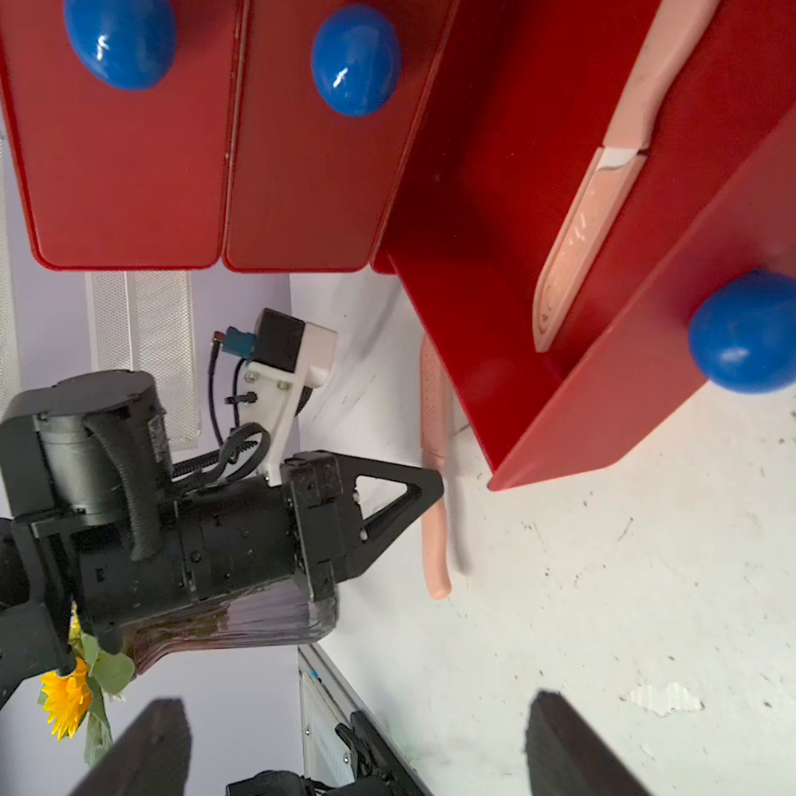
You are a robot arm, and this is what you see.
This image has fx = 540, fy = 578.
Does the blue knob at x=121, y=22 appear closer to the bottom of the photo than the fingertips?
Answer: no
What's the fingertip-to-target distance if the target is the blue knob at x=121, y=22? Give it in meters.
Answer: roughly 0.174 meters
